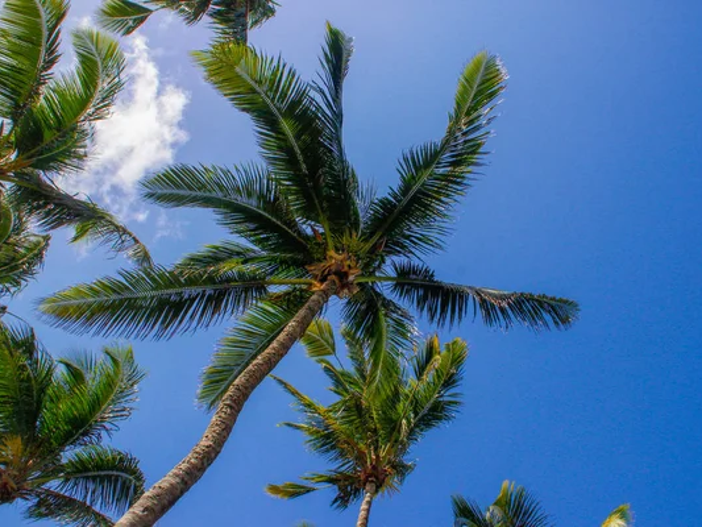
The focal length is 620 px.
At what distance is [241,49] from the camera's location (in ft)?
30.0

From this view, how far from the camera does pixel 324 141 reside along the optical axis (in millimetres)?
9949

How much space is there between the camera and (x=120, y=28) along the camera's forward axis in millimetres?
13671

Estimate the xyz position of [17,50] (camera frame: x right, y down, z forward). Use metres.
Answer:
(-4.83, -3.08, 9.07)

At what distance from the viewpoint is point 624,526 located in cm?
985

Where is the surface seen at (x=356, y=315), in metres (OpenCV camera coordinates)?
(0.09, 0.89, 10.66)

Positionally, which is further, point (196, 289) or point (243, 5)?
point (243, 5)

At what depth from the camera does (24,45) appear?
29.8 ft

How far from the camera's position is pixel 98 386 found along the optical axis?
10171mm

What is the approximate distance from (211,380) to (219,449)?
312cm

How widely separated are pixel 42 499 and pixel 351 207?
682cm

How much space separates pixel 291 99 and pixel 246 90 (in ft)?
2.26

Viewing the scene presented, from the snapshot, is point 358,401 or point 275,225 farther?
point 358,401

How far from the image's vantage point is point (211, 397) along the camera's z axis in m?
9.21

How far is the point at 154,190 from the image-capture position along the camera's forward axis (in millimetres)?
9671

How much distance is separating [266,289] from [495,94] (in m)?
4.77

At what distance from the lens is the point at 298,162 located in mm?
9928

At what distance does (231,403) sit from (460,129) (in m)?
5.62

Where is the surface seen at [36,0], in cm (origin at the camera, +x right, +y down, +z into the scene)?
(-455, -380, 904)

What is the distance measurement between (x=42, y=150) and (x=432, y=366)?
8153mm

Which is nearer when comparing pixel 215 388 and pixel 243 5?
pixel 215 388
